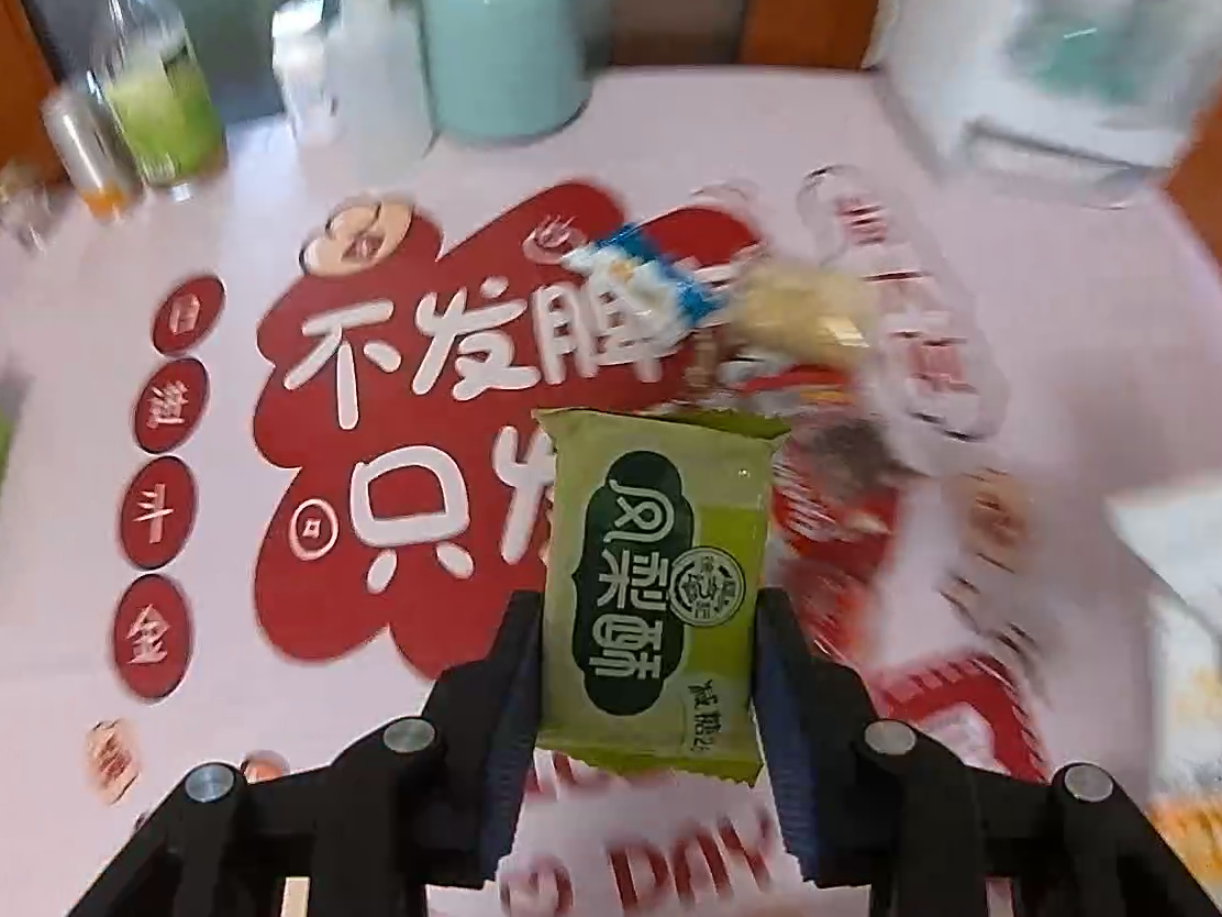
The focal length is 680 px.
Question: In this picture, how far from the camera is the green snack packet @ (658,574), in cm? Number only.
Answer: 11.3

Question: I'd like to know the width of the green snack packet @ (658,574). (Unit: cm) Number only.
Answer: 3.7

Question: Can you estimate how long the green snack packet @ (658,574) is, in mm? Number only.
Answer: 64

